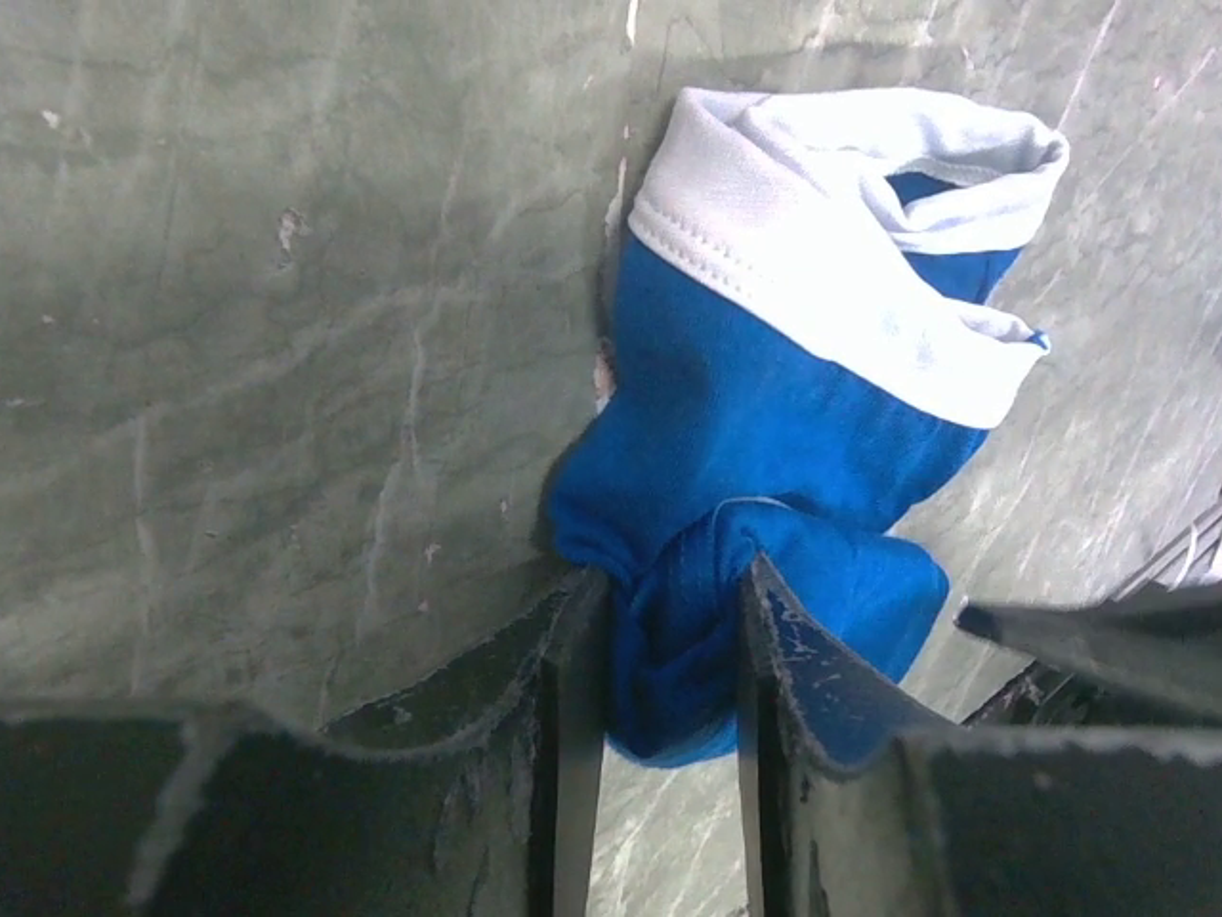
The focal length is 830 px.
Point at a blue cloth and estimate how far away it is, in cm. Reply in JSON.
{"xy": [751, 453], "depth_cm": 13.9}
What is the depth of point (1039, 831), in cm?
3.1
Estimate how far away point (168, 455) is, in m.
0.094
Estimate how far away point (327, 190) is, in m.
0.095
